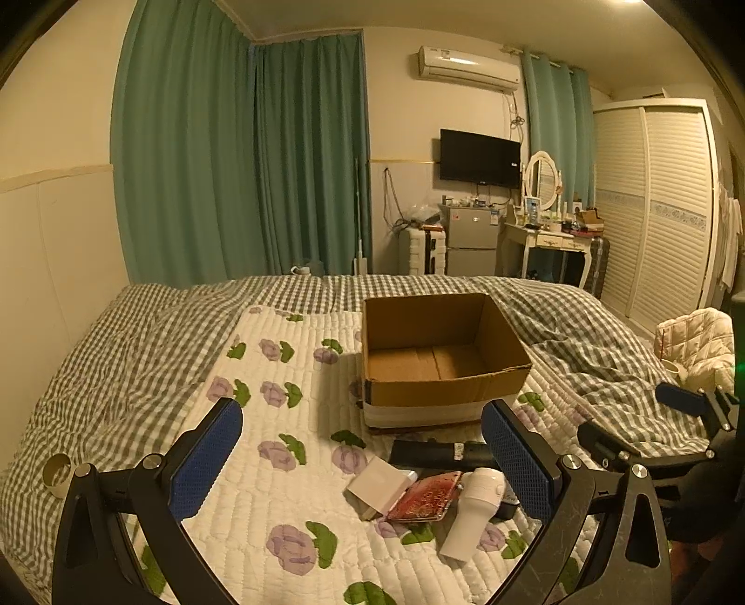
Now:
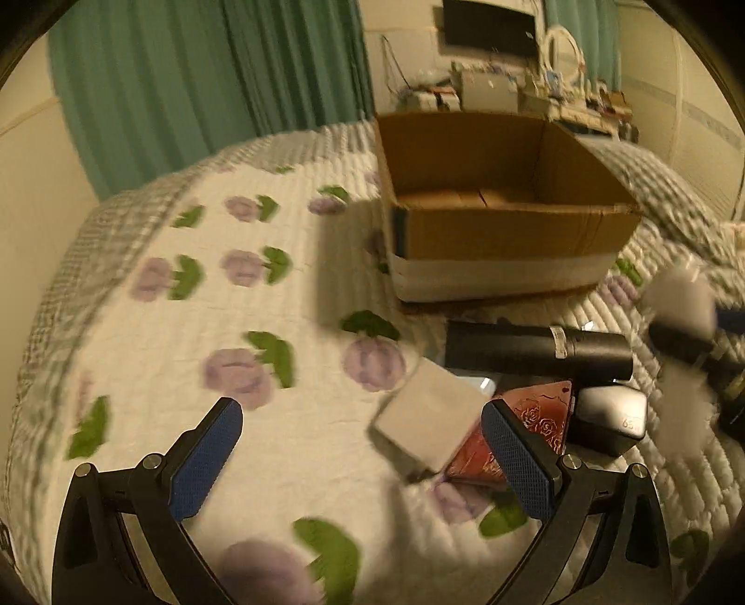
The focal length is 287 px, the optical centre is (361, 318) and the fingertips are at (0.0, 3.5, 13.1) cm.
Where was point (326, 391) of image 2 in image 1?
[322, 470]
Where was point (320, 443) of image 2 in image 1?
[318, 493]
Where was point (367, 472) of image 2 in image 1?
[341, 510]
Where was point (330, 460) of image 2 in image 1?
[322, 501]
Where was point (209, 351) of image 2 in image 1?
[259, 440]
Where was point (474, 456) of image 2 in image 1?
[401, 508]
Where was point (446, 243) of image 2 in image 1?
[393, 399]
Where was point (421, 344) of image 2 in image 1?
[378, 452]
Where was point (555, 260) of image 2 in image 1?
[462, 404]
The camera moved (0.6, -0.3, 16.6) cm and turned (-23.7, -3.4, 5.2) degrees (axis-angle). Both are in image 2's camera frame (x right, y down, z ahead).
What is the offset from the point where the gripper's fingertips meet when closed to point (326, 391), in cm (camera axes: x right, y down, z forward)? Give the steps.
Match in image 1: (322, 470)
Lens distortion: too large to triangulate
Depth ≈ 18.0 cm
Right of the camera ≈ -2.3 cm
Down from the camera ≈ 4.7 cm
From the fingertips = (right, down, depth) − fingertips = (-2.3, 4.7, 18.0) − (0.0, 3.5, 13.1) = (-2.3, 1.2, 4.9) cm
If I closed now, would that point be between the fingertips? no
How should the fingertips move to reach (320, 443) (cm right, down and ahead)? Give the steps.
Match in image 1: (318, 493)
Lens distortion: too large to triangulate
Depth ≈ 14.8 cm
Right of the camera ≈ -2.3 cm
Down from the camera ≈ 7.0 cm
From the fingertips = (right, down, depth) − fingertips = (-2.3, 7.0, 14.8) − (0.0, 3.5, 13.1) = (-2.3, 3.5, 1.7) cm
If I closed now, would that point be between the fingertips? no
